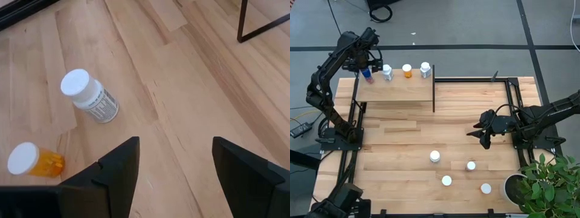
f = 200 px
Determine the additional camera distance of the white bottle at (89, 96) over pixel (134, 185). -> 19.0cm.
Using depth, how far is pixel (197, 198) from the white bottle at (89, 96)? -> 20.1cm.
In this picture, how far from the camera is pixel (195, 191)? -> 25.8cm.
Tell me how far into the scene pixel (103, 148) sits, measured from the camera. -> 32.7cm.
Compare the depth of pixel (124, 144) and pixel (197, 198); which is closer to the camera? -> Pixel (124, 144).
How far is pixel (207, 164) from where the picture was taken? -> 26.8cm.
please estimate depth for pixel (249, 135) -> 26.7cm.
how far away is pixel (249, 135) from pixel (124, 144) -> 23.4cm.
